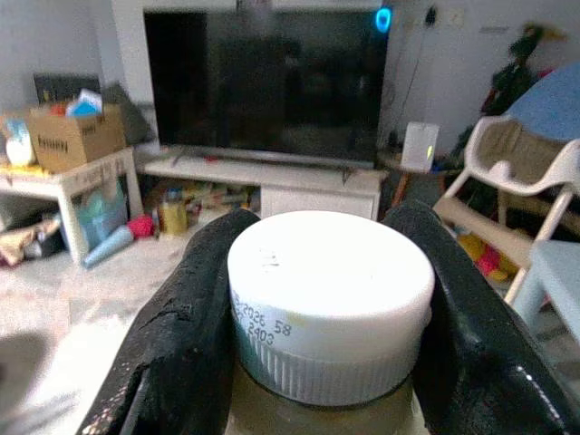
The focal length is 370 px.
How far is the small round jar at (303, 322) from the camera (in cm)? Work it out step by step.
Real size ~ 3.2 cm
Endpoints: (234, 322), (427, 324)
Size in the image = sqrt((427 - 234)**2 + (324 - 322)**2) = 193 px
Distance = focal length * real size / size in the image = 370 * 3.2 / 193 = 6.1 cm
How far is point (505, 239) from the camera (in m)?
1.050
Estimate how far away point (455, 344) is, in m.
0.057
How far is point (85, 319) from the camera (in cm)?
119.7
